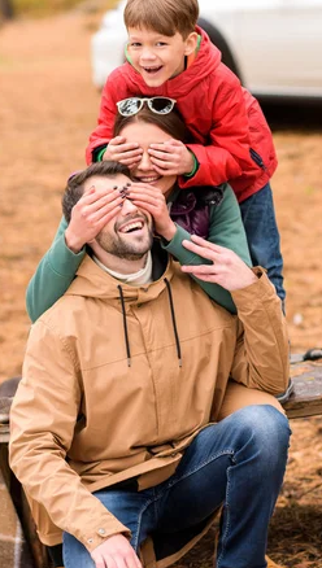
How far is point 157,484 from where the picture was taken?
10.4ft

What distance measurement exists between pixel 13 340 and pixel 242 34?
4567mm

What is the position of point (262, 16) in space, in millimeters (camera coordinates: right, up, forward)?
(931, 2450, 9188)

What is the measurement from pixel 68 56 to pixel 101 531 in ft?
53.9

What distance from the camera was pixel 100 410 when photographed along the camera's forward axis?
306cm

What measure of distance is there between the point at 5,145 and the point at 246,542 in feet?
25.2

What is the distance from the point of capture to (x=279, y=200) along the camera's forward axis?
8.09 meters

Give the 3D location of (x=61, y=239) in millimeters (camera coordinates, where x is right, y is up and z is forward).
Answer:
(-301, 136, 3043)

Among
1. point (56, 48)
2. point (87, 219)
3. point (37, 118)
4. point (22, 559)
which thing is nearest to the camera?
point (87, 219)

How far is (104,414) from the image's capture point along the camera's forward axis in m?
3.07

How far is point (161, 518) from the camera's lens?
3213mm

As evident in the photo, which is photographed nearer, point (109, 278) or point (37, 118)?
point (109, 278)

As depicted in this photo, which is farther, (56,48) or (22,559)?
(56,48)

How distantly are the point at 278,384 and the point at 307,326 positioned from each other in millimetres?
2665

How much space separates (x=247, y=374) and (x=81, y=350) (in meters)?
0.61

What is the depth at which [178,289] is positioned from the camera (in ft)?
10.5

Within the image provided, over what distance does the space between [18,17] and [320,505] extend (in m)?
31.7

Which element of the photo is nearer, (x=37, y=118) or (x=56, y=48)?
(x=37, y=118)

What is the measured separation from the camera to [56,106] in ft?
39.4

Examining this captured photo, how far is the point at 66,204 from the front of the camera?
125 inches

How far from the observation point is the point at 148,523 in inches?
125

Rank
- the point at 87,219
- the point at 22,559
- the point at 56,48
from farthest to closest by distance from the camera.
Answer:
the point at 56,48, the point at 22,559, the point at 87,219

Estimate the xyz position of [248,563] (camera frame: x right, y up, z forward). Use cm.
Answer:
(27, -87, 313)
